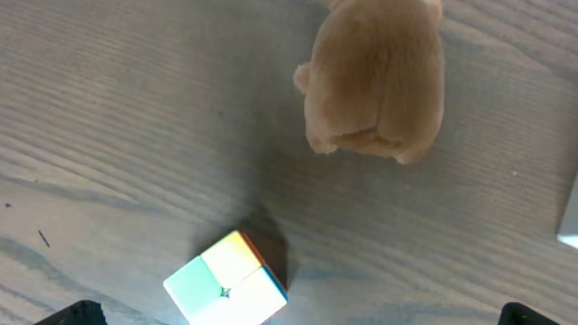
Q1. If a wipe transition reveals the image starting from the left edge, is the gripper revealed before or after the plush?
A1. before

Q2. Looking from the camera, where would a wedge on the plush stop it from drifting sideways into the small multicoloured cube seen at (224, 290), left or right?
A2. left

